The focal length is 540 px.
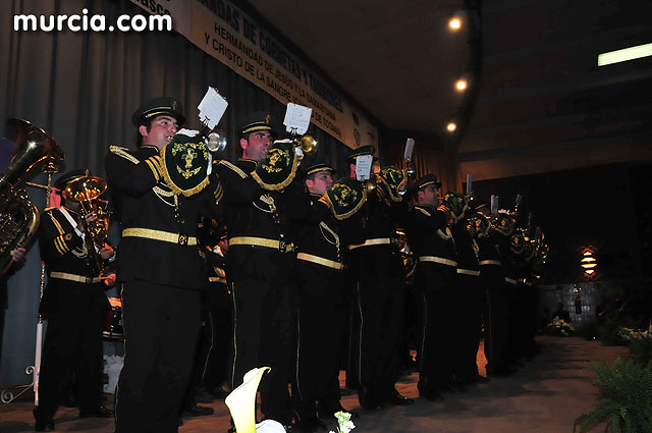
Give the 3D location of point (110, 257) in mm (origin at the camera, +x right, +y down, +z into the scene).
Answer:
(-1694, 320, 4281)

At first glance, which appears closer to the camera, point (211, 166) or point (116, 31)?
point (211, 166)

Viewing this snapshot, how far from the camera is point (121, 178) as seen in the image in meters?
2.61

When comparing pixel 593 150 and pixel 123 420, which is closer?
pixel 123 420

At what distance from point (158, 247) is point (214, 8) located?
5.47 m

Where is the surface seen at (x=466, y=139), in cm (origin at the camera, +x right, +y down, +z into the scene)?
(404, -223, 1571)

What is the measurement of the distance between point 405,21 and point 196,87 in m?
3.79

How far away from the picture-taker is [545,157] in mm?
17016

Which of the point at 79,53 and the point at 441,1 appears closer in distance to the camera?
the point at 79,53

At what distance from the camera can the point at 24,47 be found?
5.19 metres

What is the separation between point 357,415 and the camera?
11.8ft

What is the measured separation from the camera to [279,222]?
10.9ft

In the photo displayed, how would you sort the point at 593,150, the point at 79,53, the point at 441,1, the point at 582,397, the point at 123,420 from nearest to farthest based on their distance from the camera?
the point at 123,420 < the point at 582,397 < the point at 79,53 < the point at 441,1 < the point at 593,150

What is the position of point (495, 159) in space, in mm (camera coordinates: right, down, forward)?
(5368, -1805, 17234)

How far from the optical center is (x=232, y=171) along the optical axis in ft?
10.5

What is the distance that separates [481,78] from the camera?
38.8ft

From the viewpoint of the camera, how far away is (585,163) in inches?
702

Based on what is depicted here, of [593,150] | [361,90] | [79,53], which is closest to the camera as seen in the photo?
[79,53]

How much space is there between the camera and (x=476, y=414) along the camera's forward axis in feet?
13.0

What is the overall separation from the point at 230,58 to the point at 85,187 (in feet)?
11.9

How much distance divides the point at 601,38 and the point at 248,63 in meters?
6.99

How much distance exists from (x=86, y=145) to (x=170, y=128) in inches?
123

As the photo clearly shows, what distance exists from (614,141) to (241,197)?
16.1 metres
